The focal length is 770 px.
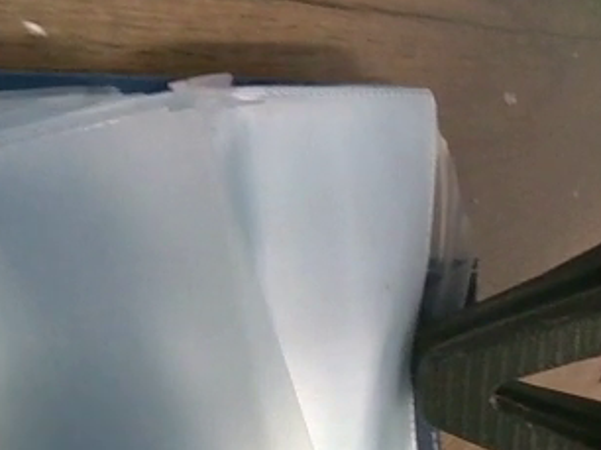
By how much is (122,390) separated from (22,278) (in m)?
0.02

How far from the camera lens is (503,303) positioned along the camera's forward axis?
6.29 inches

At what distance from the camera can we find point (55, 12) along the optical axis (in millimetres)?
112

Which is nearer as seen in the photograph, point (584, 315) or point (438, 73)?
point (584, 315)

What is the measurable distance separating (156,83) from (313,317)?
45 millimetres

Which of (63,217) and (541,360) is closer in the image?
(63,217)

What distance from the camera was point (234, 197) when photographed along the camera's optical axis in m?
0.12

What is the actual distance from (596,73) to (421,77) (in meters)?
0.13

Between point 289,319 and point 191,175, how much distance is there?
0.03 meters

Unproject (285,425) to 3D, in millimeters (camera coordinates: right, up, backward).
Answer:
(-2, -33, -124)

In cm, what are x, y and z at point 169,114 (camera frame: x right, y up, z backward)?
(-1.7, 1.4, -10.6)

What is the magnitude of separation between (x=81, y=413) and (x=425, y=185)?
8.3 centimetres

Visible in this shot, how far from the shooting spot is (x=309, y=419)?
0.425 ft

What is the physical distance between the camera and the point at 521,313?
6.13 inches

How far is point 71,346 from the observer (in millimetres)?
97

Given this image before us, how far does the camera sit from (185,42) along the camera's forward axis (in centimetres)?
13.0

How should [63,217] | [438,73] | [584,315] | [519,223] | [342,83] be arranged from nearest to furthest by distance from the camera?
[63,217]
[584,315]
[342,83]
[438,73]
[519,223]

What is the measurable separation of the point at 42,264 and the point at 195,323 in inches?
0.95

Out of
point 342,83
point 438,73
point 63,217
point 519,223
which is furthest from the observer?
point 519,223

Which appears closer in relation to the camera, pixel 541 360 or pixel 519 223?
pixel 541 360

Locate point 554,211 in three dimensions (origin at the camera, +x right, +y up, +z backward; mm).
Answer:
(86, 5, -253)

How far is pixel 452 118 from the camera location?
0.20m

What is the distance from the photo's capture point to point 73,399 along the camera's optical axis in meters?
0.10
